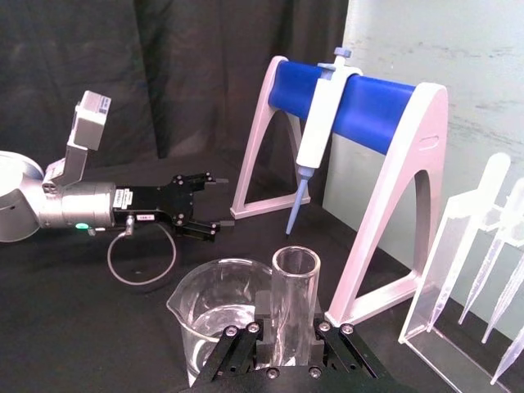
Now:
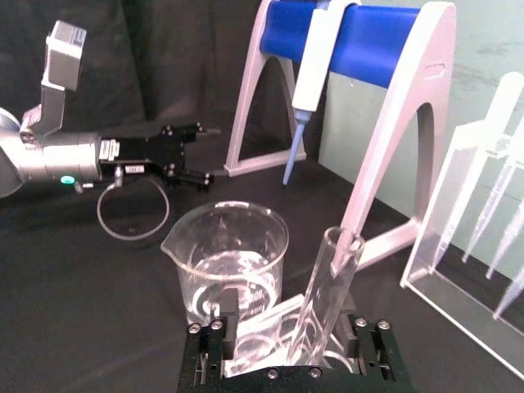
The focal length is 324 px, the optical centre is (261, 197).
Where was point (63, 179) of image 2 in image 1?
[78, 225]
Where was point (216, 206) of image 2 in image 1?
[219, 262]
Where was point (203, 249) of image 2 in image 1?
[205, 299]
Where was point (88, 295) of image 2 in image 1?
[93, 340]
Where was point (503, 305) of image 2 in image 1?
[501, 368]
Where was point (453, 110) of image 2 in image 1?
[455, 160]
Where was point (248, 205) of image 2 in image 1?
[251, 263]
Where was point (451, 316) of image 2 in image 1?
[449, 378]
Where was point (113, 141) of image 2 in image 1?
[127, 190]
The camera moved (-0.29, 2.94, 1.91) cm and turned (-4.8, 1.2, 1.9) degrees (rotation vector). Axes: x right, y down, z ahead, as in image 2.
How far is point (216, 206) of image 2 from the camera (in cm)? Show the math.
Match in image 1: (219, 262)
Lens distortion: small
With the camera's turn undone = (219, 262) rotated by (4.8, -1.2, -1.9) degrees = (214, 236)
Parallax in y = 236 - 206 = 30 px
Pixels from centre = 236 - 197 = 39 px
Depth = (focal length * move down - pixels from centre * move ahead) / parallax = (324 * 2.94 - 39 * 1.91) / 30 = (952.56 - 74.49) / 30 = 878.07 / 30 = 29.3 cm
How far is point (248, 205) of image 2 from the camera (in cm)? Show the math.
Match in image 1: (251, 263)
Lens distortion: small
With the camera's turn undone = (251, 263) rotated by (4.8, -1.2, -1.9) degrees = (246, 236)
Parallax in y = 236 - 205 = 31 px
Pixels from centre = 236 - 197 = 39 px
Depth = (focal length * move down - pixels from centre * move ahead) / parallax = (324 * 2.94 - 39 * 1.91) / 31 = (952.56 - 74.49) / 31 = 878.07 / 31 = 28.3 cm
